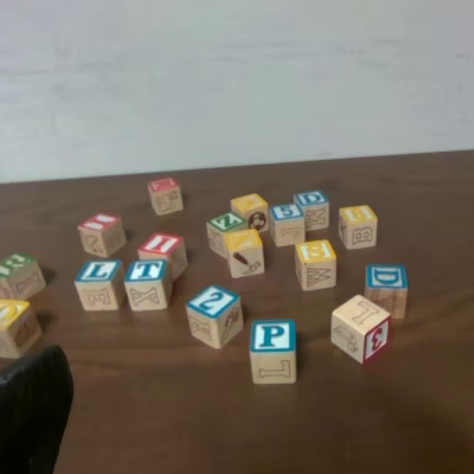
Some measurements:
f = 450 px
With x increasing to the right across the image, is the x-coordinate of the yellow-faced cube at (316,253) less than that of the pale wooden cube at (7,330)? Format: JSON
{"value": "no"}
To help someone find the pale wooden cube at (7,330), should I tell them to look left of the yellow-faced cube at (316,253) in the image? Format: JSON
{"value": "yes"}
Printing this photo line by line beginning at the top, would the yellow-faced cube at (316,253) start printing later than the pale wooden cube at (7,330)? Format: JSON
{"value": "no"}
